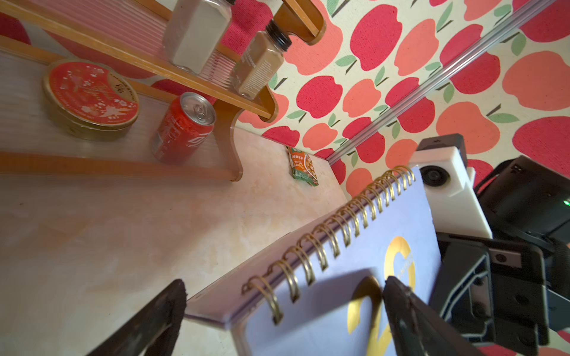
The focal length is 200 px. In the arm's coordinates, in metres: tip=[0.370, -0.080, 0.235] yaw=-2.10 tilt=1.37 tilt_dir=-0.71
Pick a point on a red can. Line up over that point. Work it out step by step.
Red can: at (187, 126)
Spot straight below the gripper: (281, 286)
Error right in the image: about -0.071 m
Error up in the image: about 0.208 m
Image right, in the arm's axes = (cos(yaw), sin(yaw)) = (cos(-2.10), sin(-2.10)) = (-0.505, -0.863)
Image up, in the arm's axes = (-sin(yaw), cos(yaw)) = (0.863, -0.505)
Move = error right * image right + error up * image up = -0.071 * (-0.505, -0.863) + 0.208 * (0.863, -0.505) = (0.215, -0.044) m
Target = tip + move = (0.370, -0.080) + (0.215, -0.044) = (0.585, -0.124) m
Distance to move = sqrt(0.215^2 + (-0.044)^2) = 0.219 m
Lined up to begin with (within 0.02 m)? 0.219 >= 0.02, so no
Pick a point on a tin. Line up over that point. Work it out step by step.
Tin: at (92, 100)
Spot straight below the gripper: (281, 286)
Error right in the image: about -0.180 m
Error up in the image: about 0.218 m
Image right, in the arm's axes = (cos(yaw), sin(yaw)) = (cos(-2.10), sin(-2.10)) = (-0.505, -0.863)
Image up, in the arm's axes = (-sin(yaw), cos(yaw)) = (0.863, -0.505)
Move = error right * image right + error up * image up = -0.180 * (-0.505, -0.863) + 0.218 * (0.863, -0.505) = (0.279, 0.045) m
Target = tip + move = (0.370, -0.080) + (0.279, 0.045) = (0.649, -0.035) m
Distance to move = sqrt(0.279^2 + 0.045^2) = 0.283 m
Lined up to begin with (within 0.02 m)? 0.283 >= 0.02, so no
